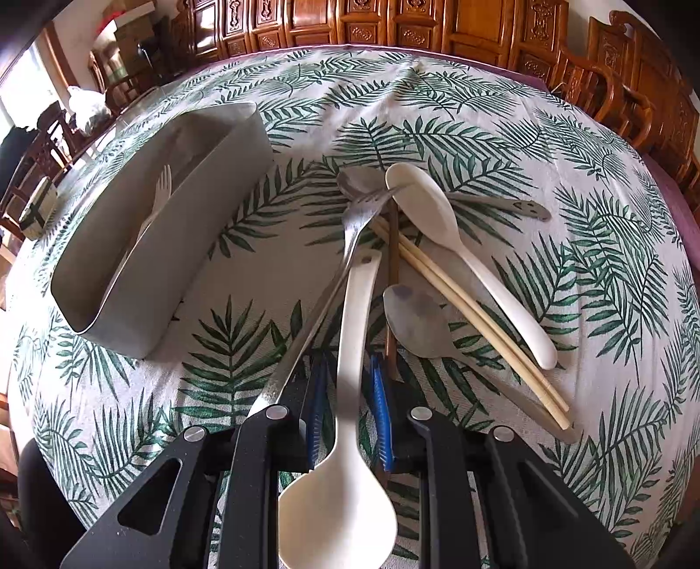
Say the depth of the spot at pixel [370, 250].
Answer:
The spot at pixel [370, 250] sits about 15.8 cm away.
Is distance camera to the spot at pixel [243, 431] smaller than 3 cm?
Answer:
no
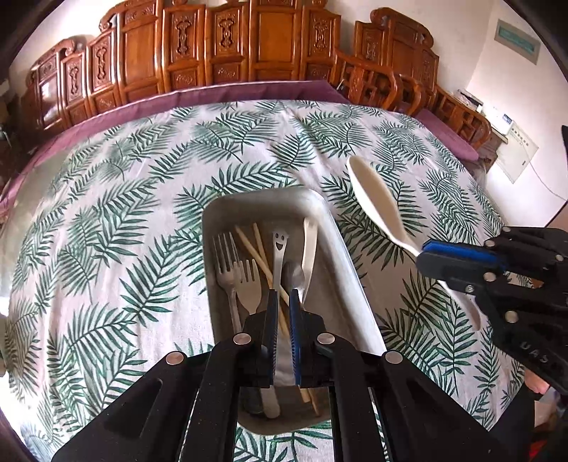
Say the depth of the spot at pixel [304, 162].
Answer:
The spot at pixel [304, 162] sits about 33.4 cm away.
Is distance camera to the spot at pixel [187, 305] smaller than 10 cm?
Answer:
no
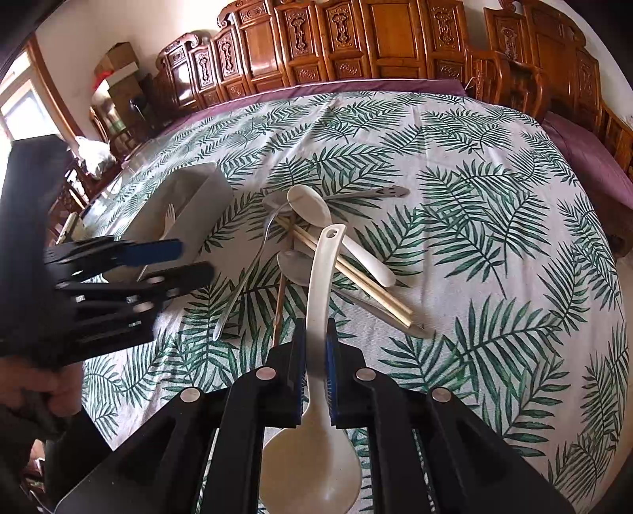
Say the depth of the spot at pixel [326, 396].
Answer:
The spot at pixel [326, 396] sits about 10.6 cm away.
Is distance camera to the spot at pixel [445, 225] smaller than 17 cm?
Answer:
no
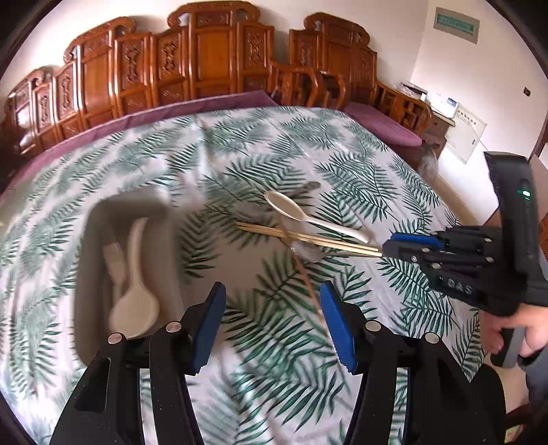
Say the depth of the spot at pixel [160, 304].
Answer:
The spot at pixel [160, 304] sits about 19.4 cm away.
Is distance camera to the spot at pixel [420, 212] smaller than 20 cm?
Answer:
no
